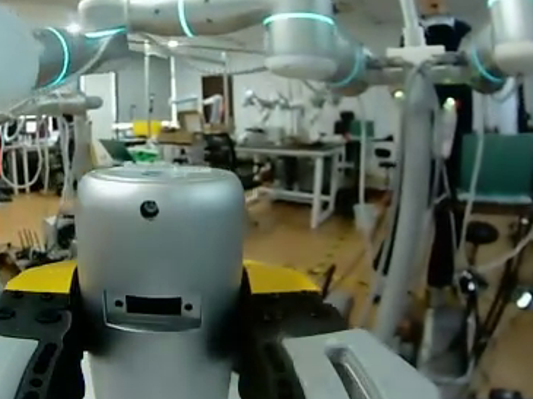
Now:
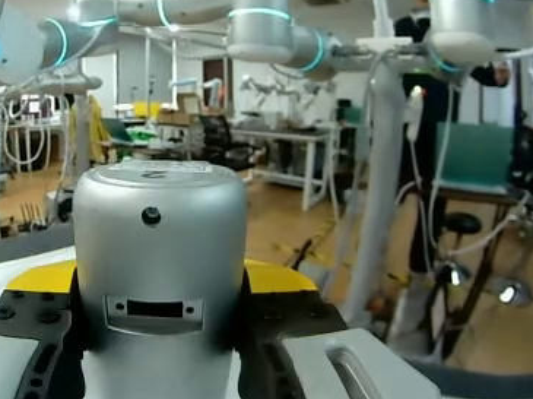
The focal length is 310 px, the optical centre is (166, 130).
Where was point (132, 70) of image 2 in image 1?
[130, 89]
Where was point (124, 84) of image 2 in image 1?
[123, 102]
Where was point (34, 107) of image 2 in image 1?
[31, 127]
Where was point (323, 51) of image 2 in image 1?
[359, 63]
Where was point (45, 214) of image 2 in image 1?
[45, 240]
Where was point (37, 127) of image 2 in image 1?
[34, 148]
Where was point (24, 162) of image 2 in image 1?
[21, 186]
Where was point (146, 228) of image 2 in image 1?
moved
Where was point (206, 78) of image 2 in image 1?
[206, 95]
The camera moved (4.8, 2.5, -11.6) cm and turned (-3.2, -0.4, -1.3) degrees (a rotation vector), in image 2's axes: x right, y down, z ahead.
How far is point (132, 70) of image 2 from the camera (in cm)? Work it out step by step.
In image 1: (130, 89)
Lens distortion: small
Corrected for the turn = (130, 89) rotated by (3.2, 0.4, 1.3) degrees = (133, 70)
Shift in x = 133 - 132 = 1 px, too small to triangulate
Estimated depth: about 520.7 cm
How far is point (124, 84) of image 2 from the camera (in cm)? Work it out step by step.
In image 1: (123, 102)
Lens distortion: small
Corrected for the turn = (123, 102) rotated by (3.2, 0.4, 1.3) degrees = (126, 84)
Shift in x = 126 - 124 = 2 px, too small to triangulate
Estimated depth: about 519.2 cm
